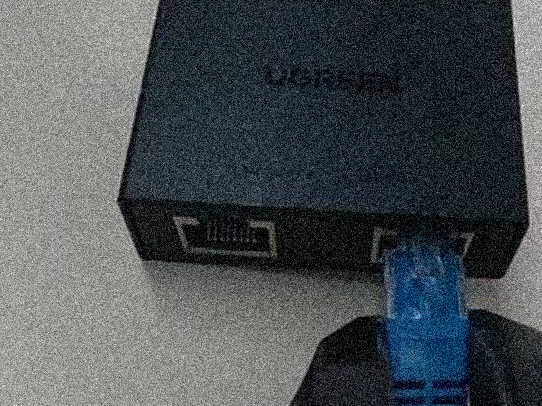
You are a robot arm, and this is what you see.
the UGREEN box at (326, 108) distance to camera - 10 centimeters
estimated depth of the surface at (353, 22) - 11 centimeters
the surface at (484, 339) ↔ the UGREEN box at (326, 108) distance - 4 centimeters
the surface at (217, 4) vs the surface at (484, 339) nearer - the surface at (484, 339)
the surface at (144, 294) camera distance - 11 centimeters
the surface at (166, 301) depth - 11 centimeters
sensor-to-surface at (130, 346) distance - 11 centimeters
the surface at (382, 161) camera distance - 10 centimeters
